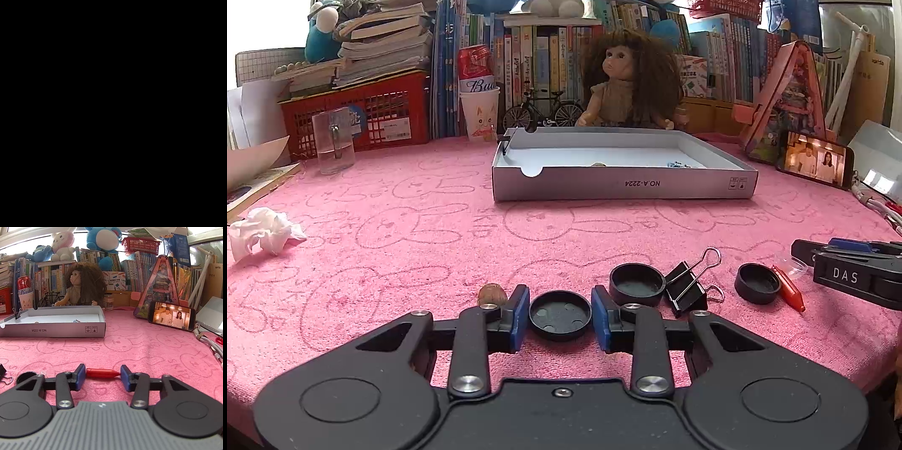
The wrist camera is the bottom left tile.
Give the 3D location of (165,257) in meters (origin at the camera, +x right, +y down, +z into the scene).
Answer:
(0.193, -0.275, 0.351)

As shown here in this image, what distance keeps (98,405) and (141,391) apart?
28 mm

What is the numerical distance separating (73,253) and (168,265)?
0.500 metres

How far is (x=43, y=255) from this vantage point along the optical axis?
0.507 m

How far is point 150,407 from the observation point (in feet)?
0.185

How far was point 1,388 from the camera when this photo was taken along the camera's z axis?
11.1 cm

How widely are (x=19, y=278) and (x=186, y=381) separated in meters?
0.687

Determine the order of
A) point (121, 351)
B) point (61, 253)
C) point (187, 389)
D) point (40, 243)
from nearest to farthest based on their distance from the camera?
point (187, 389), point (121, 351), point (61, 253), point (40, 243)

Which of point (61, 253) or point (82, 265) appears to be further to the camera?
point (61, 253)

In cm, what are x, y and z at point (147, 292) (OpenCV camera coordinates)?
(13.3, -16.5, 42.6)

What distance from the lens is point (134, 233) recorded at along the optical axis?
18.25 inches

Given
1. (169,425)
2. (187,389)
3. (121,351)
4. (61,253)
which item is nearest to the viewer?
(169,425)

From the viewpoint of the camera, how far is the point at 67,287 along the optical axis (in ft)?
1.777

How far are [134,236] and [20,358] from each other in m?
0.731

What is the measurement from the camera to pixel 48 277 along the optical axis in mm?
547

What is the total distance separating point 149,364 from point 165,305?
0.279 m

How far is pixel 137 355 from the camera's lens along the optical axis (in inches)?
8.77

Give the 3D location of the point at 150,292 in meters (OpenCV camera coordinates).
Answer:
(0.143, -0.162, 0.426)

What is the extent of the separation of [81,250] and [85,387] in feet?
2.193

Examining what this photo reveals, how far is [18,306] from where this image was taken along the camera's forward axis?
21.03 inches

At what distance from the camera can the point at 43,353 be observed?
207 millimetres

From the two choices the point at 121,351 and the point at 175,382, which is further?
the point at 121,351

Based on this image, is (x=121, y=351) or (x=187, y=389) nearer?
(x=187, y=389)
